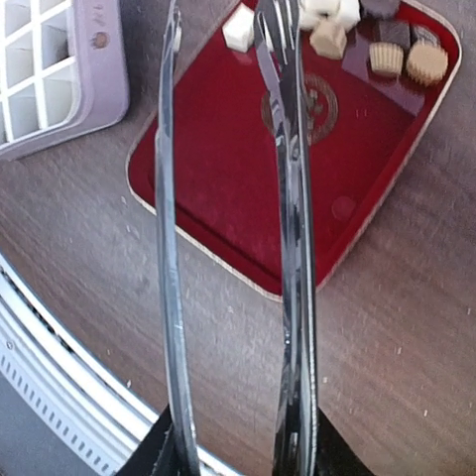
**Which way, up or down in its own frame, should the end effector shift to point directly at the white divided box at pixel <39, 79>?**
up

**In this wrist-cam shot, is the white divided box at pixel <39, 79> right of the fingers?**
no

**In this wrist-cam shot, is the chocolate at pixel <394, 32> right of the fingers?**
yes

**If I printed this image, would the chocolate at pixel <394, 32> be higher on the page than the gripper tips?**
yes

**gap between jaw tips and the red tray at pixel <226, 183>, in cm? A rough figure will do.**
17 cm

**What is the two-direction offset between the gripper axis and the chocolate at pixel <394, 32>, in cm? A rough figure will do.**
right 11 cm, then up 14 cm

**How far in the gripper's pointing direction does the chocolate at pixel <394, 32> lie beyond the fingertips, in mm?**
169 mm

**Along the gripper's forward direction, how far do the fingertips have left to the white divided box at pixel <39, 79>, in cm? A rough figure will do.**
16 cm

